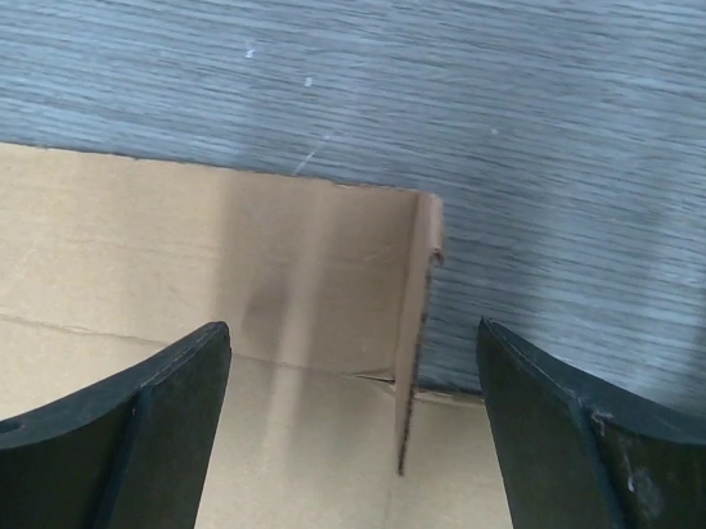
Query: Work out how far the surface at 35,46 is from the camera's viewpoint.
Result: 0.165 m
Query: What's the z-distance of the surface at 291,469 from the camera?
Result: 0.162 m
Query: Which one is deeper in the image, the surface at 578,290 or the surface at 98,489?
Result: the surface at 578,290
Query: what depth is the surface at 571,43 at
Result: 0.142 m
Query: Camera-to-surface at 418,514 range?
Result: 0.158 m
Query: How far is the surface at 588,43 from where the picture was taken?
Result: 0.142 m
